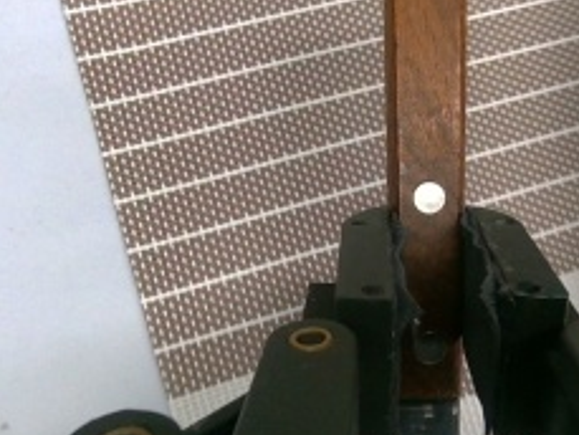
range to the surface at <443, 324> (cm) = 9.6
the surface at <395, 74> or the surface at <117, 137> farther away = surface at <117, 137>
the surface at <322, 110> observed depth (cm) = 14.7
